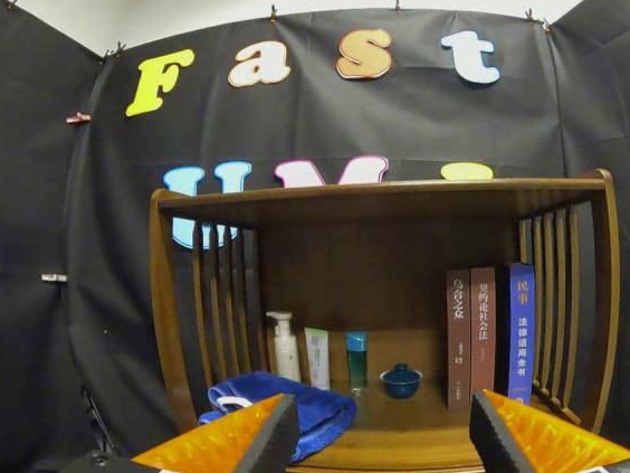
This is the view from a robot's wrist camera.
Input: Could you check if the countertop seen at (400, 442) is closer to the camera than 20 cm? Yes or no?
Output: no
Input: How far off is the point at (382, 255) from the blue cloth seen at (324, 417)? Answer in a sentence.
Output: Taking depth into account, the blue cloth seen at (324, 417) and the point at (382, 255) are 39.1 cm apart.
Input: If I'm looking through this camera, how far away is the small blue bowl seen at (400, 380)? Answer in a sentence.
Output: The distance from the camera to the small blue bowl seen at (400, 380) is 57.6 cm.
Input: Give me the depth of the blue cloth seen at (324, 417). Answer in a sentence.
Output: The estimated depth of the blue cloth seen at (324, 417) from the camera is 45.1 cm.
